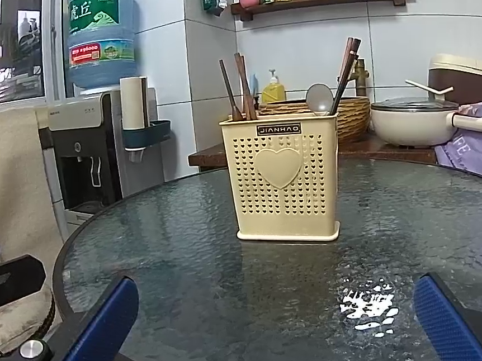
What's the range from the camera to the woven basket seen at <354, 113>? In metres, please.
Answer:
1.051 m
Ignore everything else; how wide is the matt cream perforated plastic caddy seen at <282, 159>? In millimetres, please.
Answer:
132 mm
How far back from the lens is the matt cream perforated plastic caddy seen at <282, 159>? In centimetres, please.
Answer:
41.0 cm
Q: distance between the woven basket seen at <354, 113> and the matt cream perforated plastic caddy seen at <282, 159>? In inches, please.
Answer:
27.8 in
